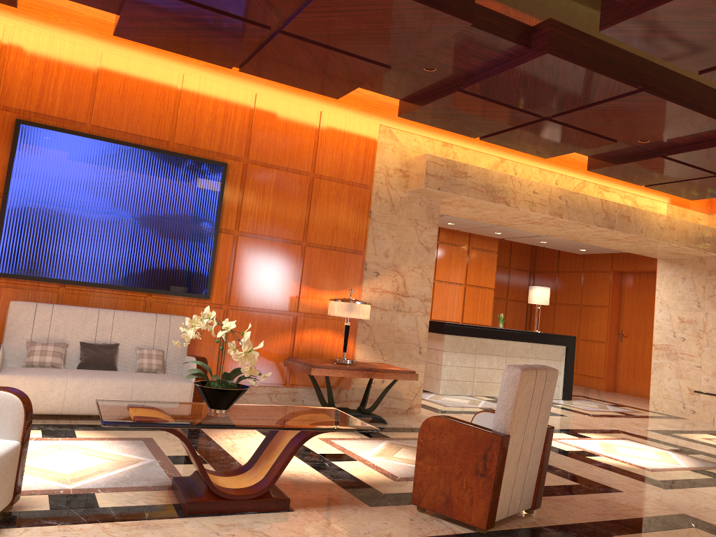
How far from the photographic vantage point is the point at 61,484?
3.57 m

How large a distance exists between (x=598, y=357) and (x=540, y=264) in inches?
115

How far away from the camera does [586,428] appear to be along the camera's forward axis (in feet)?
26.2

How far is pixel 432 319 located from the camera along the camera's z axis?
12.6 metres

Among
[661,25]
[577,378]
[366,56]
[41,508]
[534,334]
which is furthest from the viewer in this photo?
[577,378]

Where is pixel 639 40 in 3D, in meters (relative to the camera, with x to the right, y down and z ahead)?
(1.99, -1.43, 4.38)

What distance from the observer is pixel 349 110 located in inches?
292

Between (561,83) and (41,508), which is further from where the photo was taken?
(561,83)

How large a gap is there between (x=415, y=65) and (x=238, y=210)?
2503 millimetres

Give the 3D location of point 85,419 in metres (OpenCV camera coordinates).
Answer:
(-2.35, 1.51, 5.34)

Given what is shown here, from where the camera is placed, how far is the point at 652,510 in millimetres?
4418

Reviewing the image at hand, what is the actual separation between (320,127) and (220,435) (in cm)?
362

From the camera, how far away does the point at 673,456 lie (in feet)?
21.7

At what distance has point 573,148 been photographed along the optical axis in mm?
7096

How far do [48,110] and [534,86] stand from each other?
4492 mm

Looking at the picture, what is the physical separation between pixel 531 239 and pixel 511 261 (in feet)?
12.0

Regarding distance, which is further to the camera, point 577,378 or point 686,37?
point 577,378

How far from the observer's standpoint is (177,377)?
5.75 metres

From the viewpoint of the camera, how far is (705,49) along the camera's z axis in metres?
4.41

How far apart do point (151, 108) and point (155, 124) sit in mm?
166

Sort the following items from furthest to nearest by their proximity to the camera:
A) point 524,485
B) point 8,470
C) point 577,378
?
1. point 577,378
2. point 524,485
3. point 8,470

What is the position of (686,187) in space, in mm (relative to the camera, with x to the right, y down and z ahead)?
(4401, -749, 8288)
